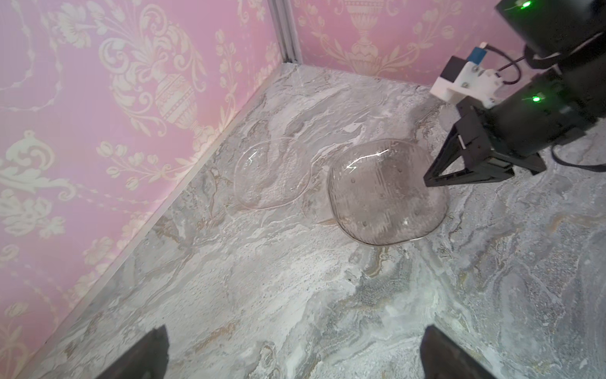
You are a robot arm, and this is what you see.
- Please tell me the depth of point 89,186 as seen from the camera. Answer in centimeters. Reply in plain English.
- Around 40.7 centimeters.
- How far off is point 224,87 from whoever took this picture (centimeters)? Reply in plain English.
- Looks like 57.4 centimeters.
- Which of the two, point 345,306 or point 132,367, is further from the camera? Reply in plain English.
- My answer is point 345,306.
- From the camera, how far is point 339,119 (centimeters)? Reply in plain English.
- 52.3 centimeters or so.
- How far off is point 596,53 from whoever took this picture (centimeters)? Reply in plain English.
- Depth: 20.2 centimeters.
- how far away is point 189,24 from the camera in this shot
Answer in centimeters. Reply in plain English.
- That's 46.3 centimeters.
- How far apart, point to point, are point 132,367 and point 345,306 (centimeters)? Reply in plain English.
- Approximately 30.7 centimeters.
